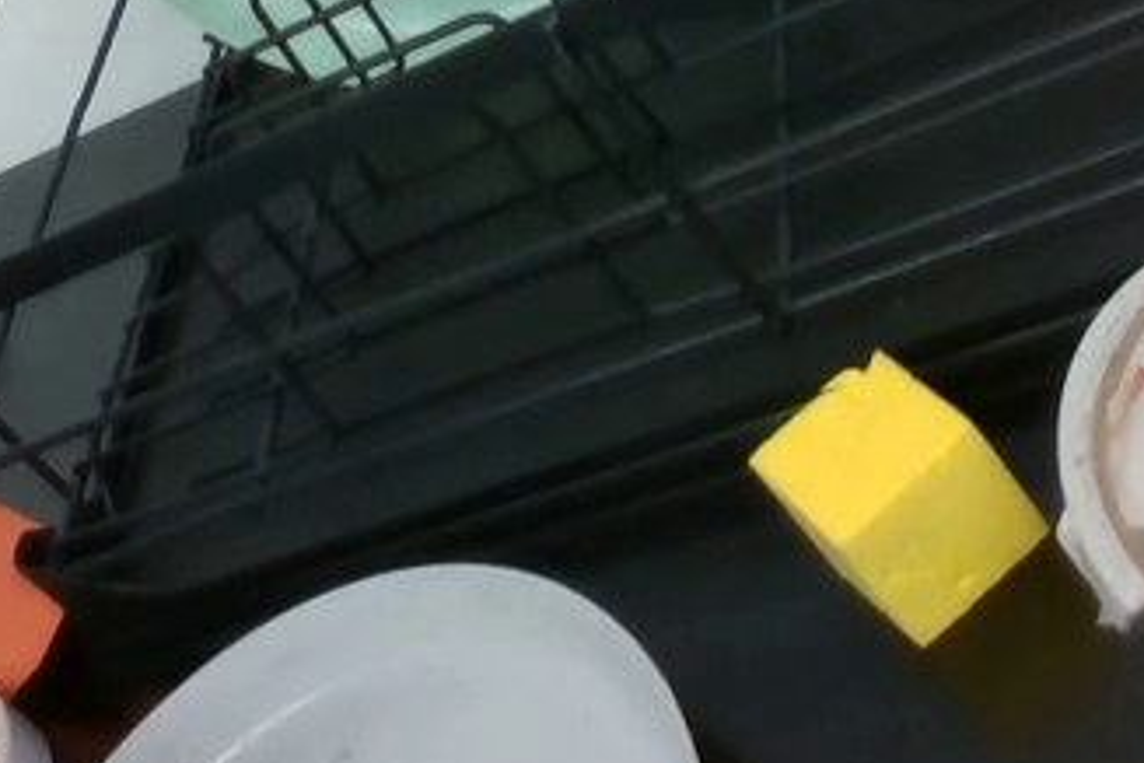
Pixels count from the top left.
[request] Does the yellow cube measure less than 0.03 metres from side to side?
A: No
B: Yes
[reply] A
